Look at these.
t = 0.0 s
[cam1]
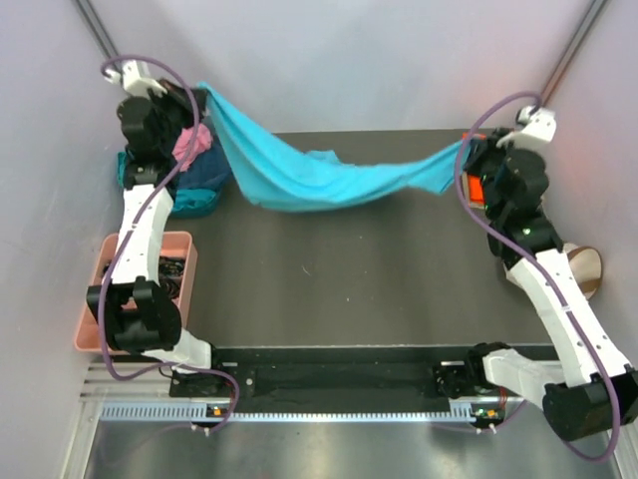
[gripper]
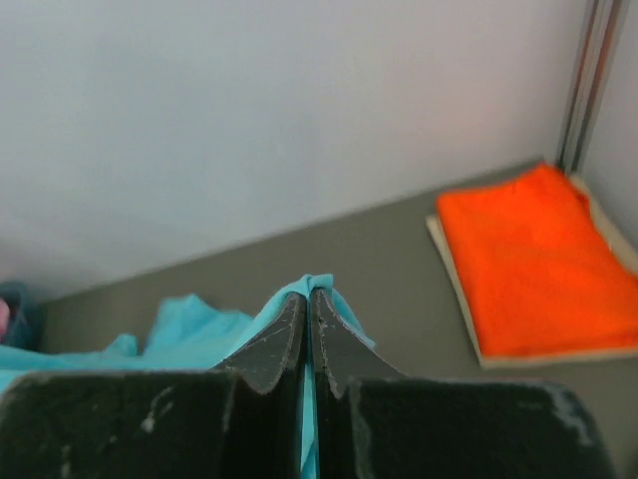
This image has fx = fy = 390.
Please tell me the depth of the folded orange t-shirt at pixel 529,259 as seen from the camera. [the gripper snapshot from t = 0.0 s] 18.6 in
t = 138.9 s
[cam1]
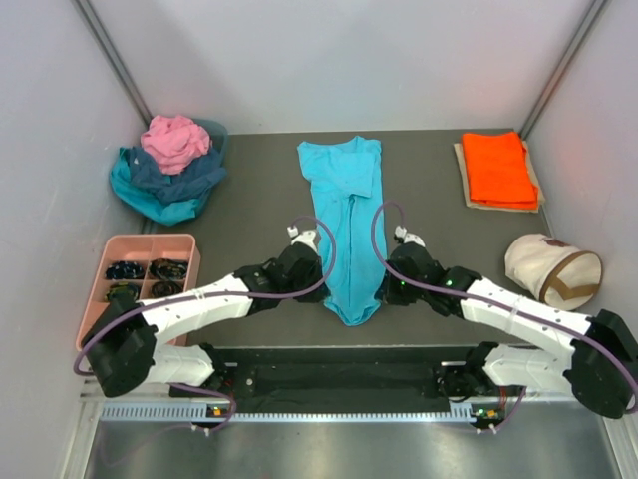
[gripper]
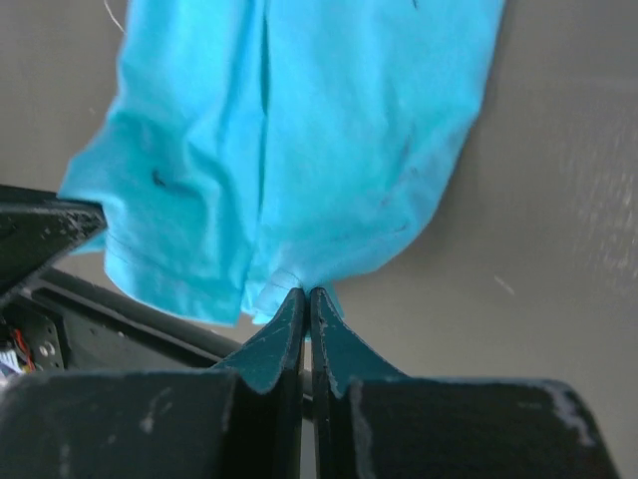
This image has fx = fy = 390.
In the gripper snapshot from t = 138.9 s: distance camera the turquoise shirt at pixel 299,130 7.5 in
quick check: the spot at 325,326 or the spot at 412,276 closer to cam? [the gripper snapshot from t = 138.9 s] The spot at 325,326
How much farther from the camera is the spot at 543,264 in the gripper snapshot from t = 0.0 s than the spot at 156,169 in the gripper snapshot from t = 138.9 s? 10.0 in
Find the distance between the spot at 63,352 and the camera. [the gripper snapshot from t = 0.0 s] 26.7 in
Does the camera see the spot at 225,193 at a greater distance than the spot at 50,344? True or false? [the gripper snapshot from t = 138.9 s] False
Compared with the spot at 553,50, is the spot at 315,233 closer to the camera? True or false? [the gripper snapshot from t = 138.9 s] False
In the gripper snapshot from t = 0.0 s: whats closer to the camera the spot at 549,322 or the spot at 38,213 The spot at 549,322
